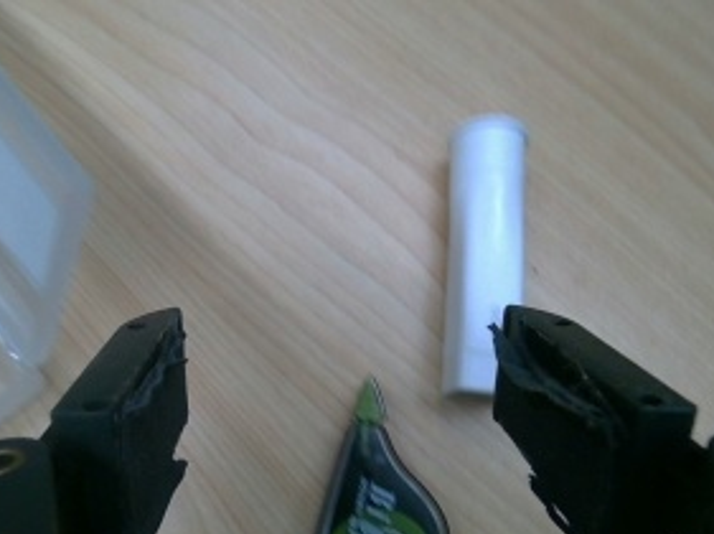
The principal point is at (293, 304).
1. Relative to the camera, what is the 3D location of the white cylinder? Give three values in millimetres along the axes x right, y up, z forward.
(58, 17, 168)
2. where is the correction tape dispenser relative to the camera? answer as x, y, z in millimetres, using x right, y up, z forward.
(23, -61, 151)
